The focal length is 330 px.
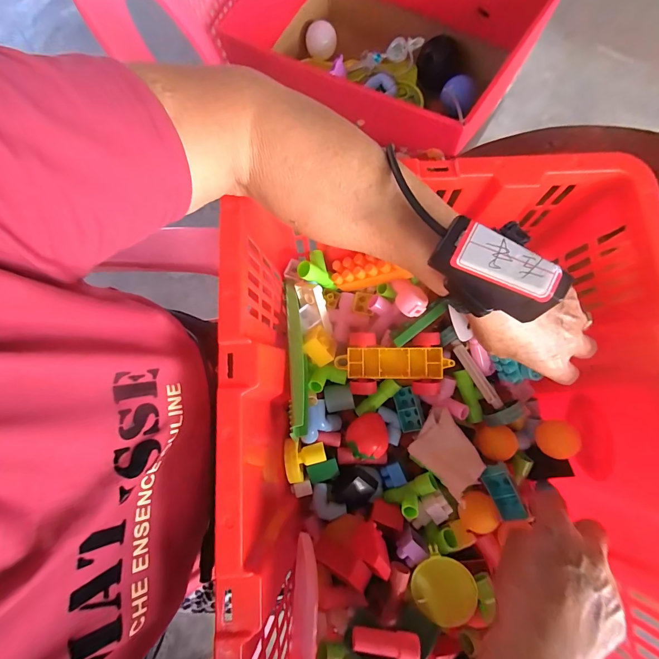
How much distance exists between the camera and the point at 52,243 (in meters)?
0.17

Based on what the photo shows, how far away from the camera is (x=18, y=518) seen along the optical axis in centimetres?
16.4

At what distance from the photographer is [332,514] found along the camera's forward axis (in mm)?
339

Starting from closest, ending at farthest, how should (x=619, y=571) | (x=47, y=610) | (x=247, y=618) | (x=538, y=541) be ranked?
(x=47, y=610) → (x=247, y=618) → (x=538, y=541) → (x=619, y=571)

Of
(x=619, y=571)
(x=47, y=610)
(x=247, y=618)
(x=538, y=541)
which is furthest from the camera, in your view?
(x=619, y=571)

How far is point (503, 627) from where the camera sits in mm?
212

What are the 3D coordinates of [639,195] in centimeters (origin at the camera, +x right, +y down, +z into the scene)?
(25.1, -10.9, 27.2)

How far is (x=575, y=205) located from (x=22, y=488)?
457 millimetres

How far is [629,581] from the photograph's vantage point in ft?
0.92

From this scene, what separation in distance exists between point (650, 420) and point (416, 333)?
197mm

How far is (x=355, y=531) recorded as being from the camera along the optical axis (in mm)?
318

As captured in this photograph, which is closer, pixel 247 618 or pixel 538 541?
pixel 247 618

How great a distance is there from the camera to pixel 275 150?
21.0cm

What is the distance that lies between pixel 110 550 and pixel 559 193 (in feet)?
1.45

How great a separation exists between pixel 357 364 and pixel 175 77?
0.27 metres

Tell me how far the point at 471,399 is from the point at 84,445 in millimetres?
335

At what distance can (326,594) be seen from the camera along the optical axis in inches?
12.24

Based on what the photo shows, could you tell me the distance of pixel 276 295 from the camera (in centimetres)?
34.7

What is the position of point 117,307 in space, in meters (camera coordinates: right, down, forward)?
(-0.137, -0.014, 0.216)

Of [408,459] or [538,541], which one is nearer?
[538,541]

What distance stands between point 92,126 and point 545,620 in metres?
0.37

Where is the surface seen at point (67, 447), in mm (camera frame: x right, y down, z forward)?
(-145, 65, 185)
